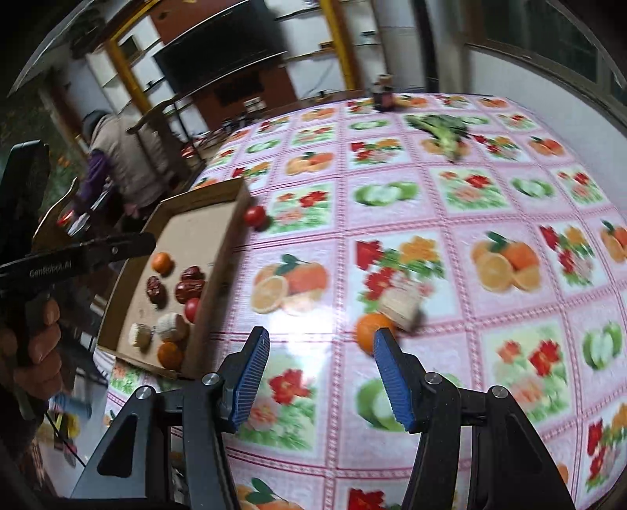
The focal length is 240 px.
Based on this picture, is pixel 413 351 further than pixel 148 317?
No

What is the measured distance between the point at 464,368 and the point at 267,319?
0.197 meters

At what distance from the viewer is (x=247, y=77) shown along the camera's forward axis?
174.9 cm

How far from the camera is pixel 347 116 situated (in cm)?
48.9

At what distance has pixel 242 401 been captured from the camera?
0.246 feet

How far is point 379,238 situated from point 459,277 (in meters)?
0.099

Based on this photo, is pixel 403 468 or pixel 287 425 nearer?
pixel 403 468

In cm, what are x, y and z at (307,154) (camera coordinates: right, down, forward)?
(-2.3, -21.7, 41.9)

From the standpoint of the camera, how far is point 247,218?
31.7cm

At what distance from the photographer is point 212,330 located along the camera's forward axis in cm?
25.6

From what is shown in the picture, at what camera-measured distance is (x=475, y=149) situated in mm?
317

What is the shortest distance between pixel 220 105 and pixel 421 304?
2772 mm

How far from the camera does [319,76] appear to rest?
1794 millimetres

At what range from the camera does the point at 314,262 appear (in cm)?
27.1

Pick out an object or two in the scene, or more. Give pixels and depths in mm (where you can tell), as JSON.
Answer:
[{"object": "loose mandarin", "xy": [369, 328]}, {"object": "cherry tomato", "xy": [255, 215], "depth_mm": 316}, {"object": "fruit-print tablecloth", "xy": [489, 197], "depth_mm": 253}]

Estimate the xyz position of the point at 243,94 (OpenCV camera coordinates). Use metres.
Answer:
(-0.781, -1.805, 1.913)

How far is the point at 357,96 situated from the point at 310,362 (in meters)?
2.275

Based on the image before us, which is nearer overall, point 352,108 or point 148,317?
point 148,317
